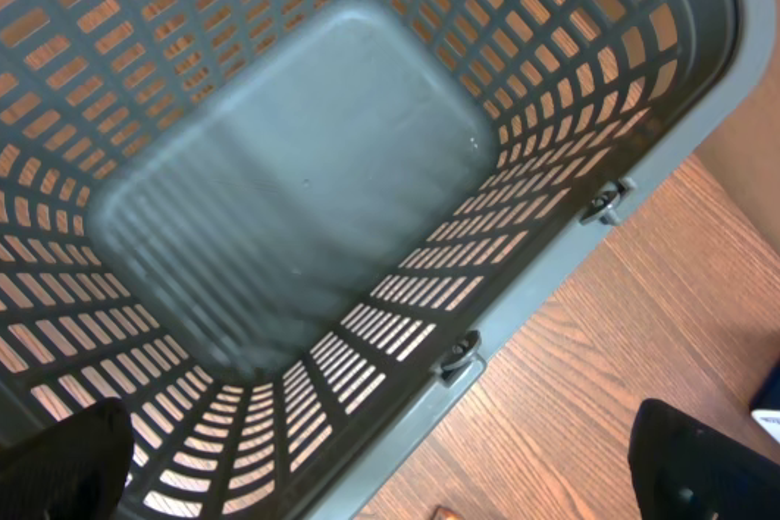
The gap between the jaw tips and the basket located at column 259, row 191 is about 0.38 m.
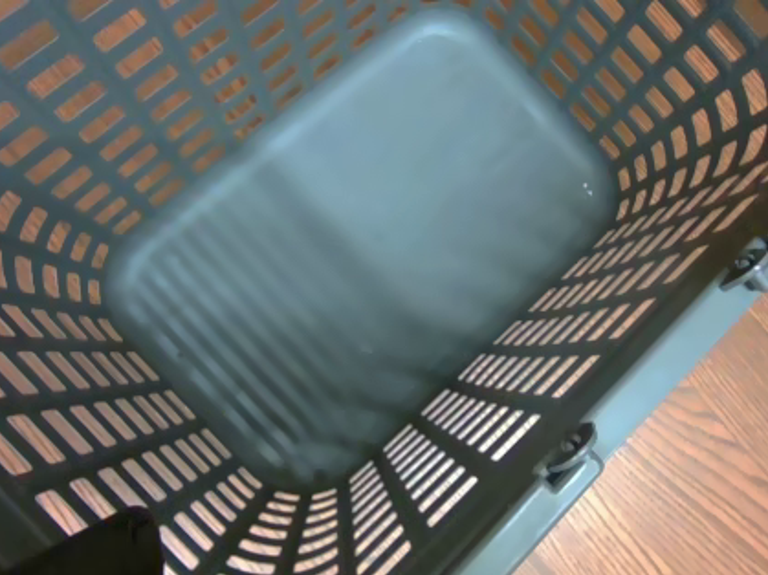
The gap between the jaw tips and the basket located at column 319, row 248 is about 0.38 m.
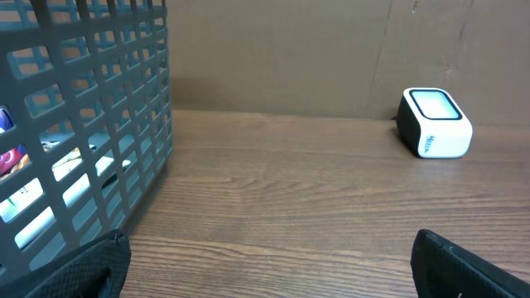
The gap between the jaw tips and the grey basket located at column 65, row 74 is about 0.16 m.
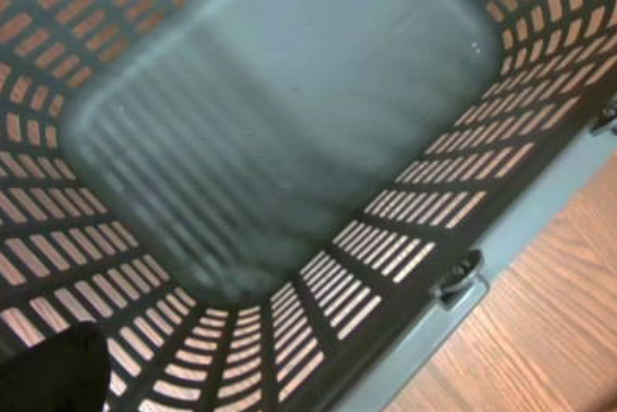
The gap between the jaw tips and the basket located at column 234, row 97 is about 0.38 m.
